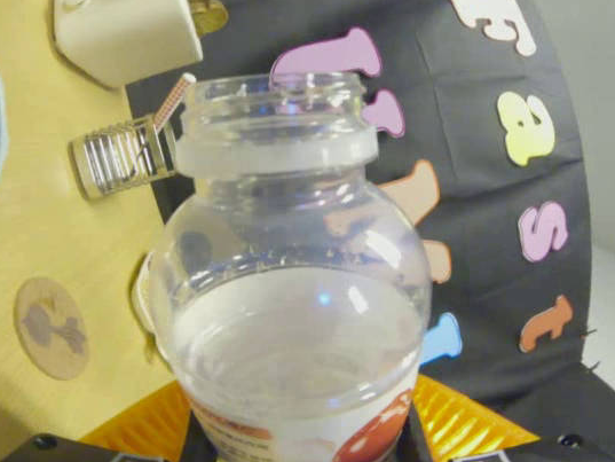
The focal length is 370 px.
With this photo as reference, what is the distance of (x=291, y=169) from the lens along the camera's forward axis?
70 mm

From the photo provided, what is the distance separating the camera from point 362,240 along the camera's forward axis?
77 millimetres

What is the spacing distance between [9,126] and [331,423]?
0.988 ft

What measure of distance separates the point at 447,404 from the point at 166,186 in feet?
2.50

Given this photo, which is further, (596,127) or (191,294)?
(596,127)

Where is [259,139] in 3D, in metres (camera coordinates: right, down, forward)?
(-0.009, -0.020, 0.069)

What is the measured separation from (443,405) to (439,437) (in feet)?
0.06

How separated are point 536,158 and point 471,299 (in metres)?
0.57

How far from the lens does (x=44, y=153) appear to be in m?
0.26

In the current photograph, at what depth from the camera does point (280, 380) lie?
71 millimetres

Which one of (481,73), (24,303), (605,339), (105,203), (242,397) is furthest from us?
(605,339)

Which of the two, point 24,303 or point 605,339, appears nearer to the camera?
point 24,303

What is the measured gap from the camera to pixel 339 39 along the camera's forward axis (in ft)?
2.68

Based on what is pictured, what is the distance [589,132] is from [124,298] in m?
1.67

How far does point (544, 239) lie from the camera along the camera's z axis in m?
1.06

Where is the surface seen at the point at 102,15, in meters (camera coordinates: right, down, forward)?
(-0.219, -0.258, 0.289)

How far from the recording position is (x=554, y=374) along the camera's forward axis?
1.03 metres

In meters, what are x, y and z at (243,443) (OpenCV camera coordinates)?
(-0.016, 0.061, 0.079)

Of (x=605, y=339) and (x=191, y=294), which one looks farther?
(x=605, y=339)

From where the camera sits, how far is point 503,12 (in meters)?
0.96

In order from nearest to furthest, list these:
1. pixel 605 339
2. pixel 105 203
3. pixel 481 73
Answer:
pixel 105 203
pixel 481 73
pixel 605 339

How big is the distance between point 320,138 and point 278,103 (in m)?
0.01

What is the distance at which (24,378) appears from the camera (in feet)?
0.49
